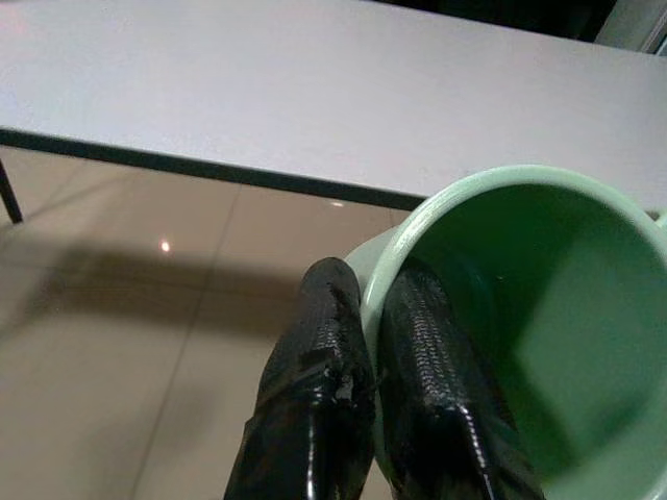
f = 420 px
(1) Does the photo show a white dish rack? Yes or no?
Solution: no
(2) camera to the pale green mug at (532, 314) distance pls
Measure in mm.
Solution: Along the camera's viewing axis, the pale green mug at (532, 314) is 127 millimeters out.
